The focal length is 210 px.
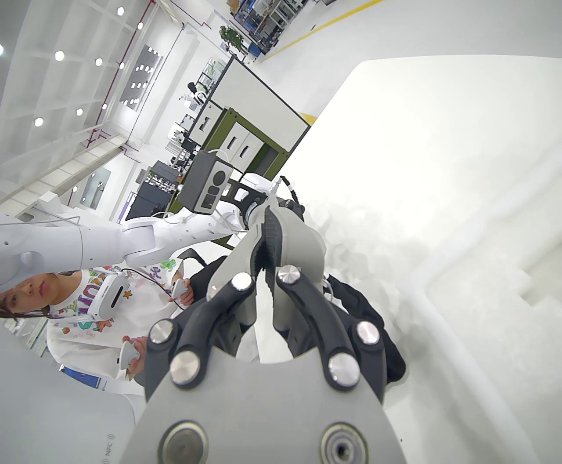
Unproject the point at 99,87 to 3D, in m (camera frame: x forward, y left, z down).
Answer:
(4.774, 4.273, -3.249)

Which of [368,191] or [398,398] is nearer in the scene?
[398,398]

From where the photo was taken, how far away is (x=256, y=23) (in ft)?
13.371

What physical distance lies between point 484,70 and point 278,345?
52.5 cm

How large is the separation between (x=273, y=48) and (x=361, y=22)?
2.985 metres

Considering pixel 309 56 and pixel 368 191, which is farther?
pixel 309 56

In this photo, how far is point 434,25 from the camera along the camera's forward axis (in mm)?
1117

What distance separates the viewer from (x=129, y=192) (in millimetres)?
5486

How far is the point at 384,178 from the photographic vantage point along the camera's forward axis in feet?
1.063

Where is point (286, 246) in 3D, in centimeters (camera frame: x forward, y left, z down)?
(9.9, -0.5, 1.2)

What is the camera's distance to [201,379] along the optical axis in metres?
0.055

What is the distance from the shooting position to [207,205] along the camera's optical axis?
25.9 cm

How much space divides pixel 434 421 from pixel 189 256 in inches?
39.65

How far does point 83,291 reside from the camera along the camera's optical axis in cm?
65.6

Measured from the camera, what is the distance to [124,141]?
5.331 m

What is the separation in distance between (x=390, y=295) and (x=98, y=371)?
0.899 m

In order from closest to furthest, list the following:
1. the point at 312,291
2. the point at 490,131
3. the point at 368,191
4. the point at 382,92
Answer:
1. the point at 312,291
2. the point at 490,131
3. the point at 368,191
4. the point at 382,92

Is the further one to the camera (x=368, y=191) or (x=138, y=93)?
(x=138, y=93)

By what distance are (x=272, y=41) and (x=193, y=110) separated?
7.824ft

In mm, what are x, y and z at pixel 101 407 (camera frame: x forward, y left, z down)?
(294, 274, 295)

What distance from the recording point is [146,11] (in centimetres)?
439.1

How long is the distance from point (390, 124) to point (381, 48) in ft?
5.363

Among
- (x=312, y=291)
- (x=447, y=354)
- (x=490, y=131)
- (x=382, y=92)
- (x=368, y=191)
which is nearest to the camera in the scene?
(x=312, y=291)
